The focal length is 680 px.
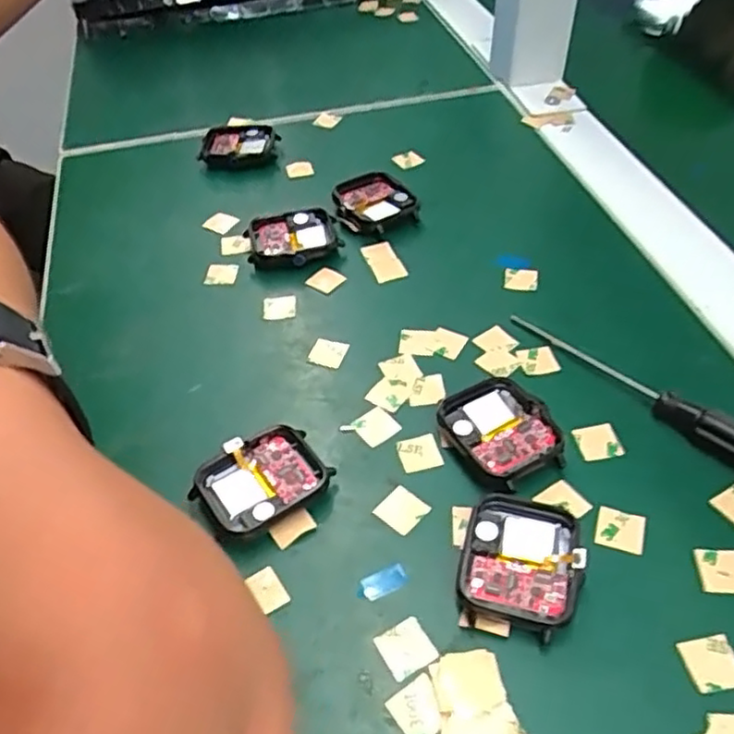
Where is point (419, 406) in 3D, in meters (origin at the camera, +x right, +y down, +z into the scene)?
(0.022, 0.016, 0.282)

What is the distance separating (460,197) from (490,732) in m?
0.27

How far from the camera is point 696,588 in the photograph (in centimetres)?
22.6

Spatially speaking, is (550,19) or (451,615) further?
(550,19)

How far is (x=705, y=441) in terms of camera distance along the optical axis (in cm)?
25.8

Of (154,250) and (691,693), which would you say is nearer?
(691,693)

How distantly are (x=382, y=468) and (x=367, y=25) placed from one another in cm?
47.4

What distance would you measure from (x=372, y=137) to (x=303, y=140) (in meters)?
0.04

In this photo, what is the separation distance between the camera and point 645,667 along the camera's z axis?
8.23 inches

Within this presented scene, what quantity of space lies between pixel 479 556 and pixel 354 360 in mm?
110

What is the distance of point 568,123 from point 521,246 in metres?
0.14

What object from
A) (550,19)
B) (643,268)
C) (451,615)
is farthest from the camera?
(550,19)

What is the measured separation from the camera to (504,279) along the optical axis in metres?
0.34

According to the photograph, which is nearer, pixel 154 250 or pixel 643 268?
pixel 643 268

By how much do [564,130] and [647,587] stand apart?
309mm

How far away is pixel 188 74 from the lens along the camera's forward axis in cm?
57.0

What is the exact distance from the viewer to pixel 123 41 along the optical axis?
57.9 centimetres

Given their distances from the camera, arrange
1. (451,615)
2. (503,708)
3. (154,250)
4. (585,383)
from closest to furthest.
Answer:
(503,708) < (451,615) < (585,383) < (154,250)

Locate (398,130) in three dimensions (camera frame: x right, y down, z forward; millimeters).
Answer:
(21, -155, 445)

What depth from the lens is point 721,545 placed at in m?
0.23

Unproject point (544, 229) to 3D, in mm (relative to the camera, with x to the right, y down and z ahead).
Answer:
(93, -72, 357)

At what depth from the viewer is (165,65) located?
577mm

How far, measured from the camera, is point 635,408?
0.28 metres
